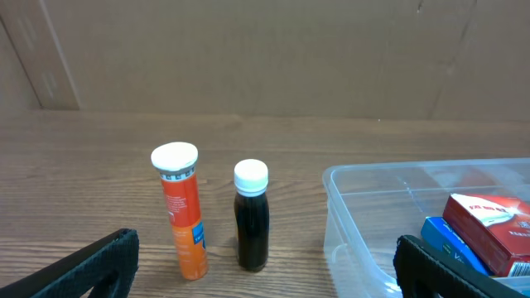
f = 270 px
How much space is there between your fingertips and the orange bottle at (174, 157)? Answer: about 127 mm
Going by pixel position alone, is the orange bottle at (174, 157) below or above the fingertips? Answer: above
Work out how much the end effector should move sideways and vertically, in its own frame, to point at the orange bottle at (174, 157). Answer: left: 68 mm; down: 21 mm
